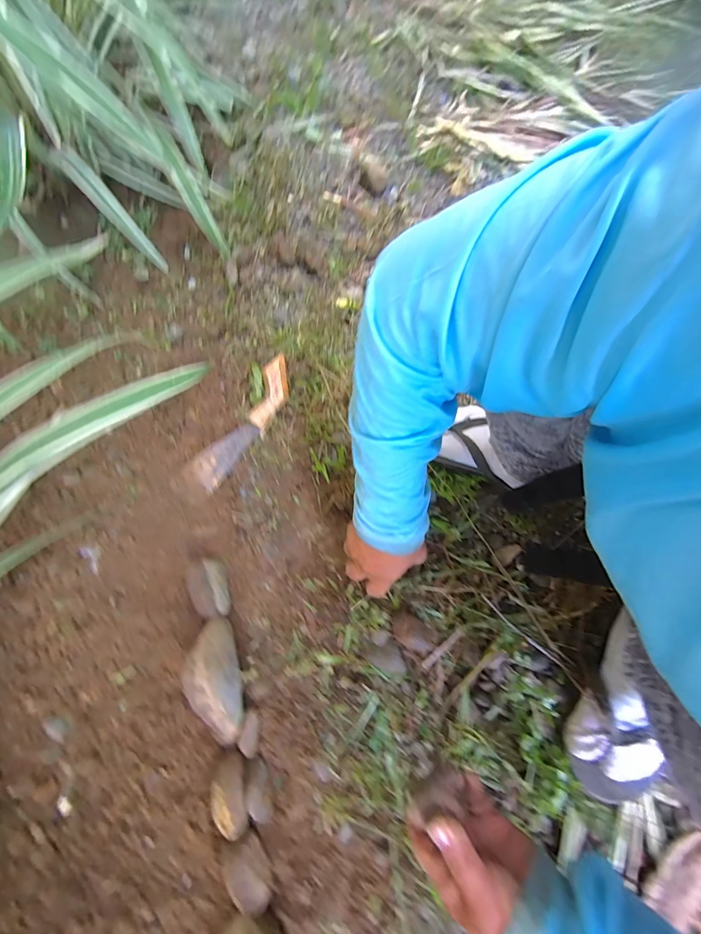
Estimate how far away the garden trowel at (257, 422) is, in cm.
57.8
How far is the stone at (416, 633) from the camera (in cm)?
46.8
